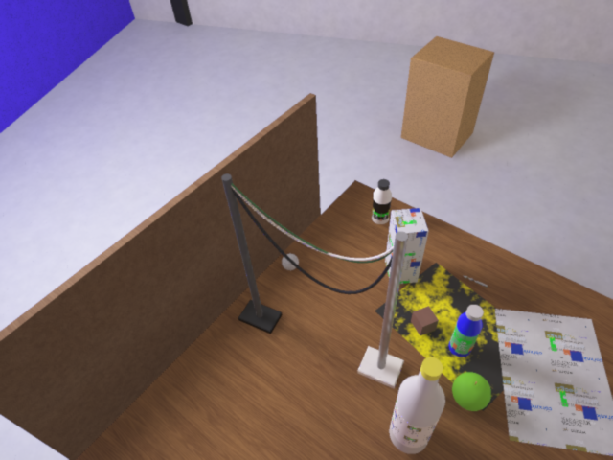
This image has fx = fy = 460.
Q: Depth estimate for the bottle at pixel (418, 408), please. I need it in inches.
A: Roughly 29 in
Q: How far is the block at pixel (424, 320) from me, looking through this camera in inches?
A: Roughly 40 in
Q: The surface at (586, 373) — depth in inches?
A: Roughly 38 in
